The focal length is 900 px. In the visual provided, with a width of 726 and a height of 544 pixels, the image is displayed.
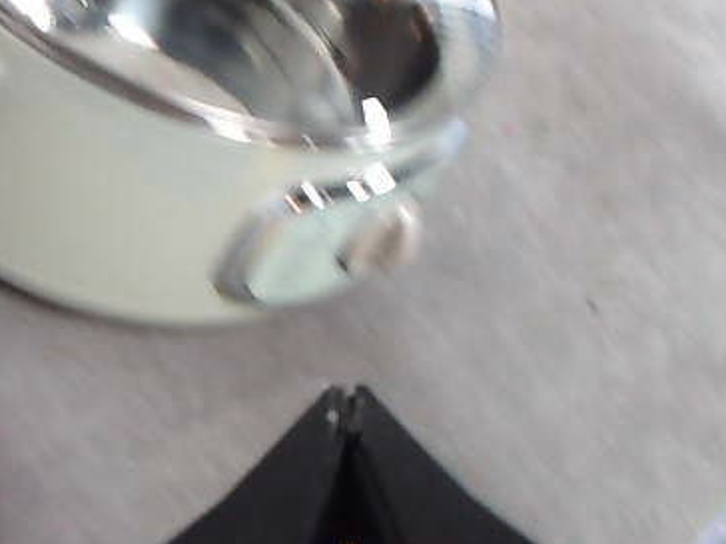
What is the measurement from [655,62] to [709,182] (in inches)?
4.97

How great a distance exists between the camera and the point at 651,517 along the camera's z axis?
0.46 meters

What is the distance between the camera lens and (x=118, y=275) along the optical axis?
1.091 ft

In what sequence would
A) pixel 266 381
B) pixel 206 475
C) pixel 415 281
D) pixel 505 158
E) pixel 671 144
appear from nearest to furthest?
pixel 206 475 → pixel 266 381 → pixel 415 281 → pixel 505 158 → pixel 671 144

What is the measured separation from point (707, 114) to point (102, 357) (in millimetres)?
541

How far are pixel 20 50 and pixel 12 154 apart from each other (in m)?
0.04

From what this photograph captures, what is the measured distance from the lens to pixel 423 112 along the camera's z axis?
34.4cm

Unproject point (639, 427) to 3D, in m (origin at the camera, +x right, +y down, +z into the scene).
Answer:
(0.146, 0.082, 0.488)

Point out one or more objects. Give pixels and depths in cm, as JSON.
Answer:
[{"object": "pot", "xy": [72, 184], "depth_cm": 29.9}]

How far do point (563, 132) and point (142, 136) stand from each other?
1.306 feet

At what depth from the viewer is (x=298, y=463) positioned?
0.10m

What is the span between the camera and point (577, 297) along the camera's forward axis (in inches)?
20.72

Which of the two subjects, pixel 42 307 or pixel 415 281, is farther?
pixel 415 281

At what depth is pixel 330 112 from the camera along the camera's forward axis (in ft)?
1.46

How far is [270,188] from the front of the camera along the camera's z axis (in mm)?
306

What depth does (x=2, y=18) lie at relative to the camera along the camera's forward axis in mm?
263

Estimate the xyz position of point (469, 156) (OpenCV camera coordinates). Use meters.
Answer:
(0.066, -0.072, 0.557)

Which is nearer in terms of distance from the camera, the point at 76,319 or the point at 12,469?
the point at 12,469
